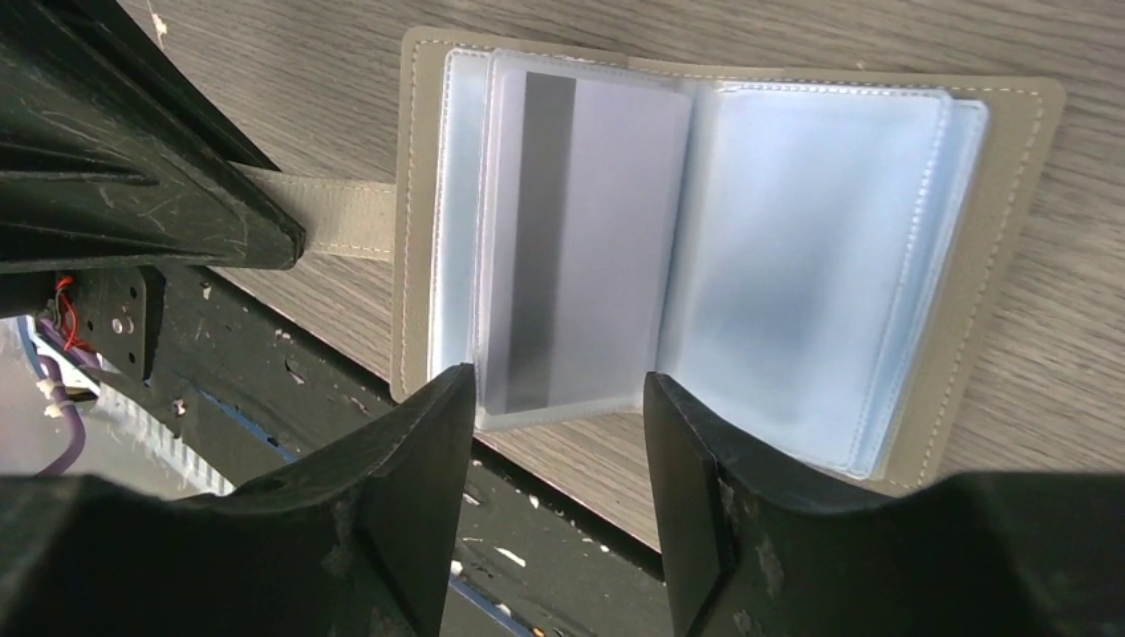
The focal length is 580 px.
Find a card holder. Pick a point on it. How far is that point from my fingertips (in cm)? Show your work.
Where the fingertips would meet: at (553, 385), depth ~ 14.9 cm
Card holder: at (697, 224), depth ~ 15.5 cm
Ahead = object depth - fingertip depth = 15.5 - 14.9 = 0.6 cm
Right of the fingertips ~ 3.9 cm
Down from the fingertips ~ -4.3 cm
Distance = sqrt(ahead**2 + right**2 + down**2) = sqrt(0.6**2 + 3.9**2 + (-4.3)**2) = 5.8 cm
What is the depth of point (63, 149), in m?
0.116
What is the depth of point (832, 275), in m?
0.143
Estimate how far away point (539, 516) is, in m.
0.217
